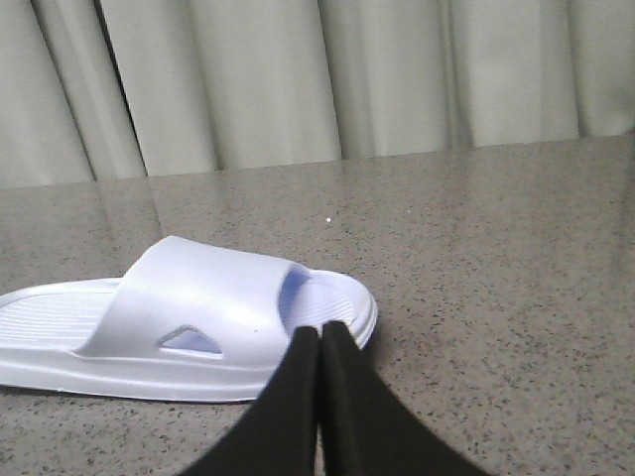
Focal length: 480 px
Depth-wise, along the approach, the slipper at 199,319 lies in front of the fingers by 0.103 meters.
Laterally, the slipper at 199,319 lies away from the gripper tips by 0.057 meters left.
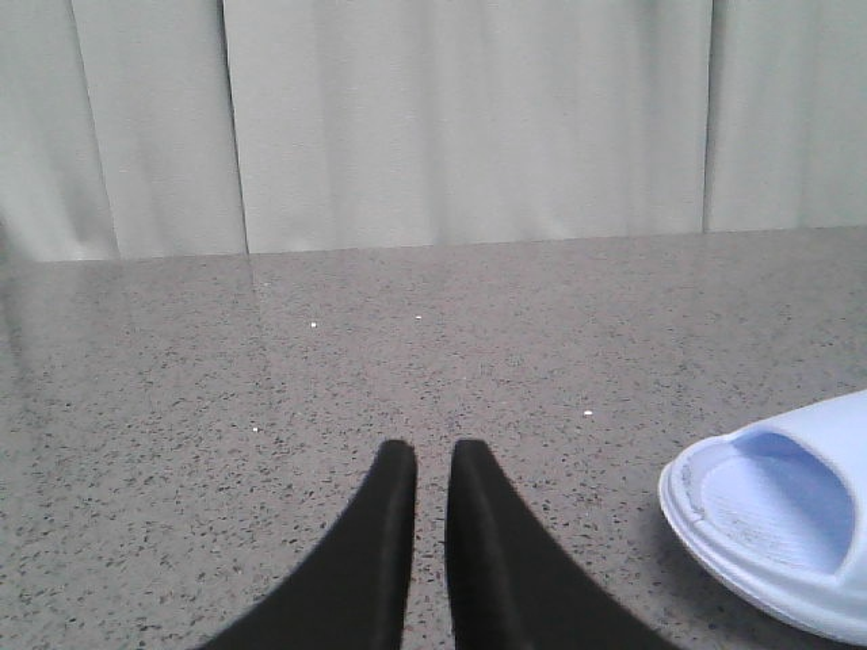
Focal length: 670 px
Depth-wise, along the approach, the slipper at 763,500 lies in front of the fingers by 0.102 meters.
Laterally, the slipper at 763,500 lies away from the gripper tips by 0.120 meters right.
